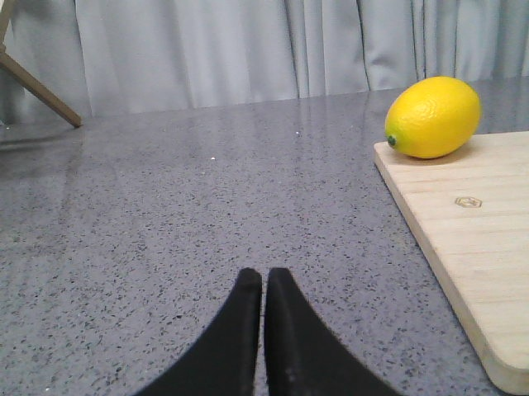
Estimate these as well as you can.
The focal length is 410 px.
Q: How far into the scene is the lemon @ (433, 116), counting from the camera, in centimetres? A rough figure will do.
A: 33 centimetres
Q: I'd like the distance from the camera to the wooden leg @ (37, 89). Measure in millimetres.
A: 587 millimetres
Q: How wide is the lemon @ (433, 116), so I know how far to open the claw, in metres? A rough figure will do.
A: 0.08 metres
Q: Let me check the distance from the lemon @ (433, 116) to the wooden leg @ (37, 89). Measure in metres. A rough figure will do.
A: 0.53 metres
